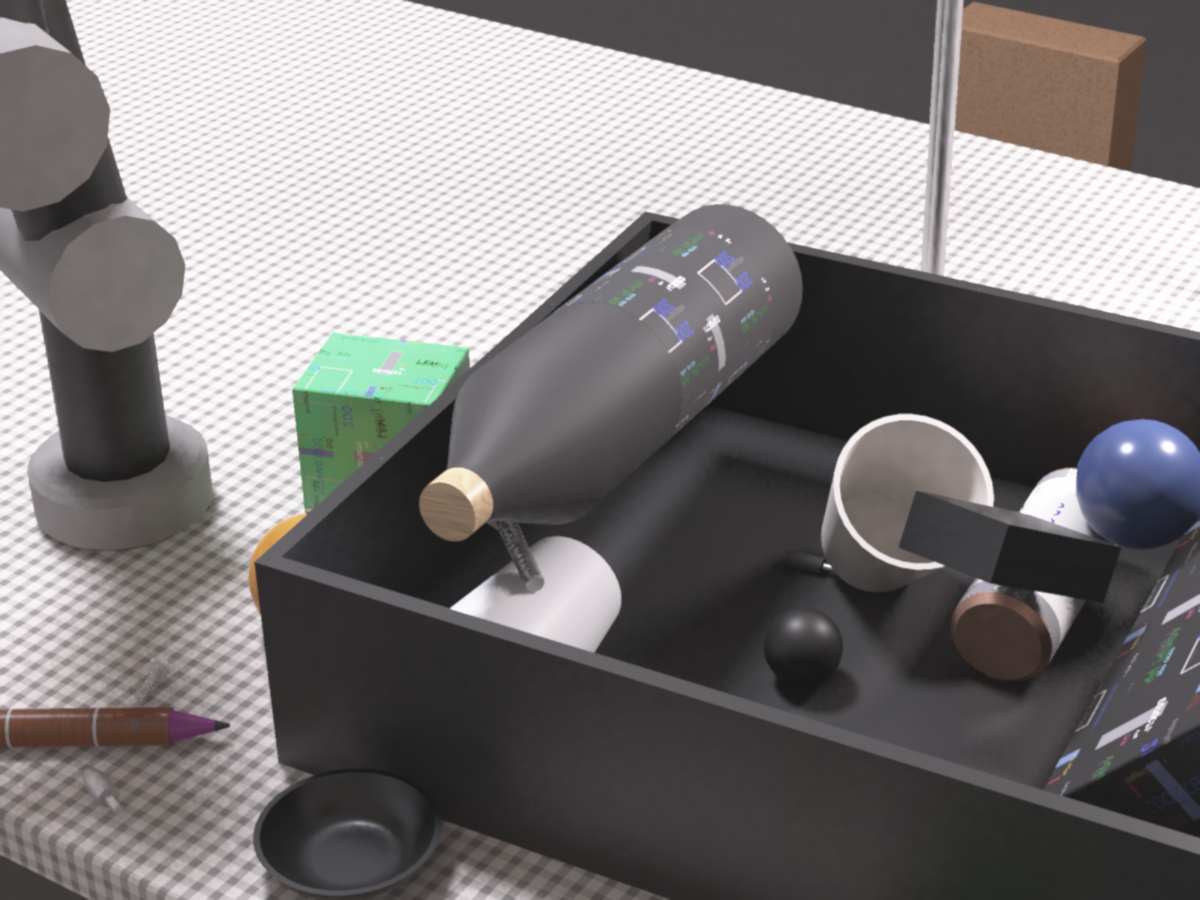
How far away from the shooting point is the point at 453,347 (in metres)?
1.256

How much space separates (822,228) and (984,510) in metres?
0.542

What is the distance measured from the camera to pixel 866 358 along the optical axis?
1.330 m

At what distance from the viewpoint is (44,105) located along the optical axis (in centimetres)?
102.0

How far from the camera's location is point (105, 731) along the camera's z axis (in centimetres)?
113.2

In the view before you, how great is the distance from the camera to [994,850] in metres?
0.938

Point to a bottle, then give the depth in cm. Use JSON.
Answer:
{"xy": [614, 373], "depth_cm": 112.0}

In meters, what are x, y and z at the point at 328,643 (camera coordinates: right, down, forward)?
(-0.126, 0.090, 1.070)

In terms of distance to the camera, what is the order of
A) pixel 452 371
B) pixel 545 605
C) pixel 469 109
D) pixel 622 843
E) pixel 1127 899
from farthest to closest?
pixel 469 109 > pixel 452 371 > pixel 545 605 > pixel 622 843 > pixel 1127 899

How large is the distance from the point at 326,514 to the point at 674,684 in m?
0.210

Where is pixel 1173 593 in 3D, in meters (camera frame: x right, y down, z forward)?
(0.282, 0.071, 1.137)

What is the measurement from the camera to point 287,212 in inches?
64.56

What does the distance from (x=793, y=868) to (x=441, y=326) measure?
59.2 cm

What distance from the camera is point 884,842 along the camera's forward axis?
3.166 ft

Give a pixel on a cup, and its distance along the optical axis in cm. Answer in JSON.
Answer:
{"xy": [887, 493], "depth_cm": 125.0}

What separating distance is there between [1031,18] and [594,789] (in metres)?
2.361

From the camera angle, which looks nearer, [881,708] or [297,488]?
[881,708]

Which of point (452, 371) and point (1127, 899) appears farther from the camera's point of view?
point (452, 371)

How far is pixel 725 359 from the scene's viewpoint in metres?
1.208
